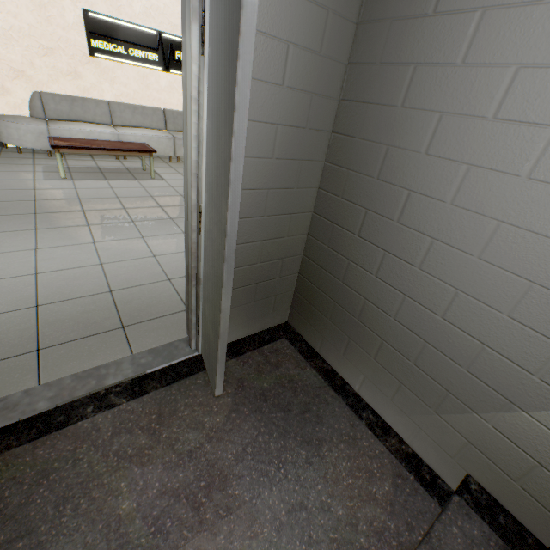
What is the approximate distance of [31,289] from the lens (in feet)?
7.47

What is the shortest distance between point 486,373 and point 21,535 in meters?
2.05

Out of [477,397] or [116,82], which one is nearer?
[477,397]

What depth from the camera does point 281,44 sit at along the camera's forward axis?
4.07 ft

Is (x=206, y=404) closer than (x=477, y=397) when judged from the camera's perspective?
No

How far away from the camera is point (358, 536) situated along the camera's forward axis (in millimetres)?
1248

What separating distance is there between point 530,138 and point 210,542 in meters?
2.00

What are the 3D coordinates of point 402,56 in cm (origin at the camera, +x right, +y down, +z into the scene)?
(58, -100, 126)

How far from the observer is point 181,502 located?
1254 millimetres

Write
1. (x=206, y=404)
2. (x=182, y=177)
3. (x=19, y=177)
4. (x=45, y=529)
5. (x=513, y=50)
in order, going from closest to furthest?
(x=513, y=50)
(x=45, y=529)
(x=206, y=404)
(x=19, y=177)
(x=182, y=177)

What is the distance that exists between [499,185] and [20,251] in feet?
12.3

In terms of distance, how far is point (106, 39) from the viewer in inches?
228

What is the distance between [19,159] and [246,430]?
6619 mm

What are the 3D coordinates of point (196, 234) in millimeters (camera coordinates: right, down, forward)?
(-442, -229, 1545)

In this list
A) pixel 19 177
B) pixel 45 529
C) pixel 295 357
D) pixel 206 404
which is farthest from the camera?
pixel 19 177

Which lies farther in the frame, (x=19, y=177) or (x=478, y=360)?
(x=19, y=177)

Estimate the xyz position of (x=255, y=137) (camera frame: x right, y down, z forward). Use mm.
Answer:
(-98, -696, 1396)

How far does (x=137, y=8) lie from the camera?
19.2ft

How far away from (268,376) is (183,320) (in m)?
0.84

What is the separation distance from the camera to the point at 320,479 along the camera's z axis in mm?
1418

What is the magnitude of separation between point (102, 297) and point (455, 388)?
256cm

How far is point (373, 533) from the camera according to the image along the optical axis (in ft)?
4.16

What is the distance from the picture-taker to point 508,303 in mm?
1121
